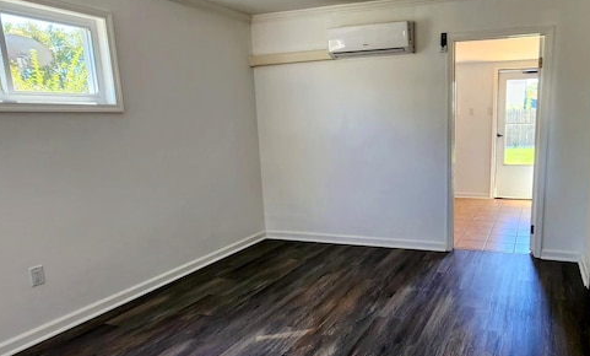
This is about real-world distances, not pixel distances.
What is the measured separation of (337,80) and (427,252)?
6.13ft

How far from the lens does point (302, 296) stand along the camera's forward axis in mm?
3236

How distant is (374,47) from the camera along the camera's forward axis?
3991 mm

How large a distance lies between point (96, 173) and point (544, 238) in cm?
369

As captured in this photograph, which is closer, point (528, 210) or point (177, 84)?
point (177, 84)

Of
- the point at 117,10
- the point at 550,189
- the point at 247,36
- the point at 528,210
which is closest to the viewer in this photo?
the point at 117,10

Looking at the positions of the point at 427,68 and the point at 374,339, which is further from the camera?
the point at 427,68

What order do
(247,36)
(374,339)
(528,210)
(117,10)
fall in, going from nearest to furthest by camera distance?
(374,339), (117,10), (247,36), (528,210)

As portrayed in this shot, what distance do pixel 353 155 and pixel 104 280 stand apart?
2.54 metres

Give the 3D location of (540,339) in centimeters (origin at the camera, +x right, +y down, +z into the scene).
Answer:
(139, 92, 246)

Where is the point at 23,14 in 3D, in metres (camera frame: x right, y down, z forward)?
(-1.62, -0.98, 2.64)

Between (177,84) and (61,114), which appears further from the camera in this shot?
(177,84)

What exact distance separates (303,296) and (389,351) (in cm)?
95

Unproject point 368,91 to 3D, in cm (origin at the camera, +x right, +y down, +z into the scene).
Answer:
(70, -82, 423)

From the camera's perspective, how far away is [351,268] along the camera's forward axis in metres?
3.82

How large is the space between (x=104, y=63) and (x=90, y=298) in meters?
1.64

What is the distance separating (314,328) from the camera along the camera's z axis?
107 inches

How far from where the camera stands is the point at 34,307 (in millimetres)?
2619

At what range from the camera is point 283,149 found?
469 centimetres

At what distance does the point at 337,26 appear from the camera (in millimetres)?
4215

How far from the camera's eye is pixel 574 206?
3722 millimetres

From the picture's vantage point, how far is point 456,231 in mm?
4886

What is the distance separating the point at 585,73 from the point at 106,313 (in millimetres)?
4094
